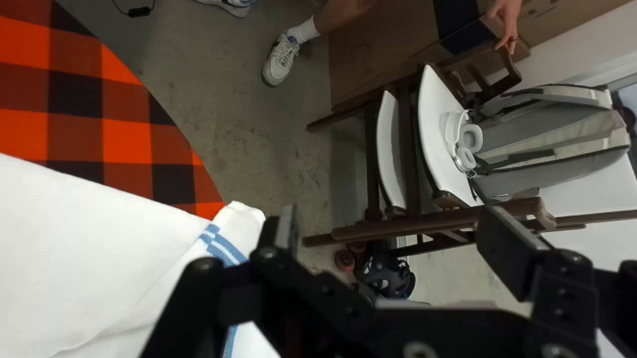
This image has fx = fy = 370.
the white sneaker seen at [279, 61] est. width ... 4in
the white sneaker seen at [279, 61] length ... 9in
the white sneaker seen at [279, 61] vs the white cloth seen at [100, 245] farther ... The white sneaker
